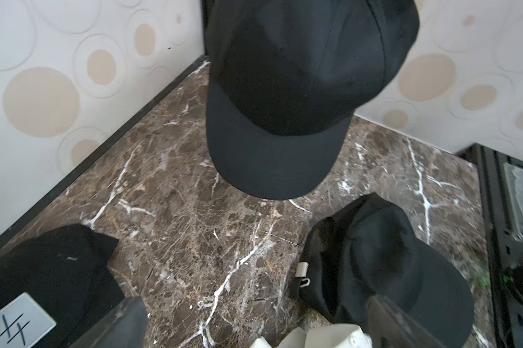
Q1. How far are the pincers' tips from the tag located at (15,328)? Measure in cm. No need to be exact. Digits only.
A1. 31

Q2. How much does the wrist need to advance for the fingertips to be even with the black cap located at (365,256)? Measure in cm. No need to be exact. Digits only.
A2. 17

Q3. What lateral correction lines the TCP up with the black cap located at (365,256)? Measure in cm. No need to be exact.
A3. right by 15

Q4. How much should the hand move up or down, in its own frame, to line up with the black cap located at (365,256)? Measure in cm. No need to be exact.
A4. down by 14

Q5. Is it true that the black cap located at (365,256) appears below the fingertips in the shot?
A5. no

